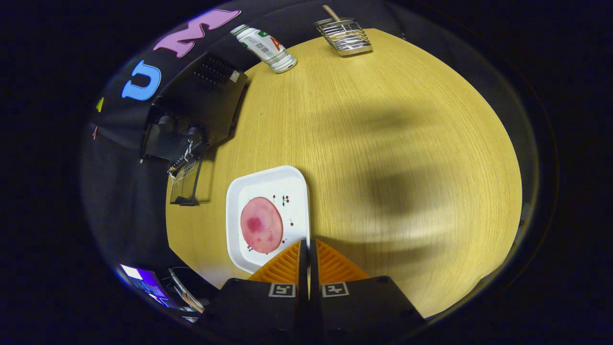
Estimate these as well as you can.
Q1. How far does the white plate located at (254, 184) sit from the point at (267, 158)? I need it in mm. Not visible? Then just say "None".
A1. 47mm.

Q2. i need the depth for the point at (273, 133)
I need it in mm.
A2. 232mm.

Q3. Is there a toaster oven in this image? Yes or no?
A3. Yes.

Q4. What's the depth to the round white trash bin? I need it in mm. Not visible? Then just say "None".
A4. None

Q5. In this picture, how far from the camera is the point at (385, 270)? I need it in mm.
A5. 118mm.

